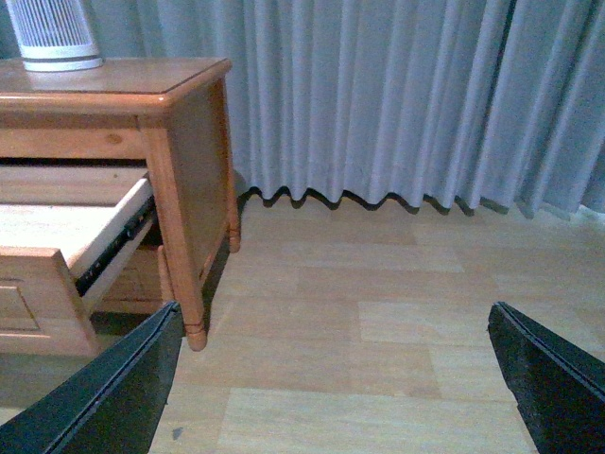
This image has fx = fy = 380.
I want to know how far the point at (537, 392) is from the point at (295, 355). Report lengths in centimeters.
71 centimetres.

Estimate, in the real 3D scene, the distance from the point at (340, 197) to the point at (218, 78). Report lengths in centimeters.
71 centimetres.

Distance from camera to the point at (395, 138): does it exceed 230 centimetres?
No.

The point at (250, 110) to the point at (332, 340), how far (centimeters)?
68 centimetres.

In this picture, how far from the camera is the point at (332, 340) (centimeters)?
79 centimetres.

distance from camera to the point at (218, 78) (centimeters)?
73 centimetres.

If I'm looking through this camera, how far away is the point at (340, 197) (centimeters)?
134 centimetres.

